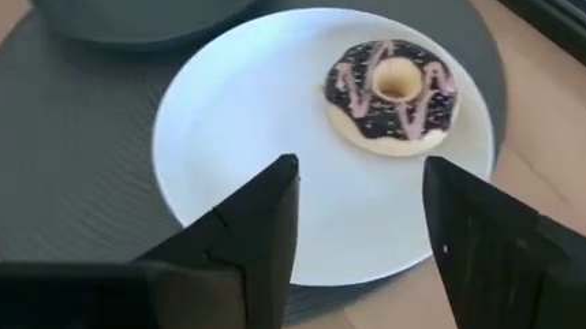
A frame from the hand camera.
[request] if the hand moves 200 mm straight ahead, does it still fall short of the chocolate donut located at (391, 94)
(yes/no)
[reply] No
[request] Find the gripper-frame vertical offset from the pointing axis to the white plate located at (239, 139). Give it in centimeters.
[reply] Down by 5 cm
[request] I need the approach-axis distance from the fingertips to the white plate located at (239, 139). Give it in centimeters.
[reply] ~15 cm
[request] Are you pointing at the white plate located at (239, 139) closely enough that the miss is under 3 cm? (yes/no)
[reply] No
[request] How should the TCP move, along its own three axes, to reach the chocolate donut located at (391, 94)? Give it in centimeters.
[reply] Right by 3 cm, down by 3 cm and forward by 16 cm
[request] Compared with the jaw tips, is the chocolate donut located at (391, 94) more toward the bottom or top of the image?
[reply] Top
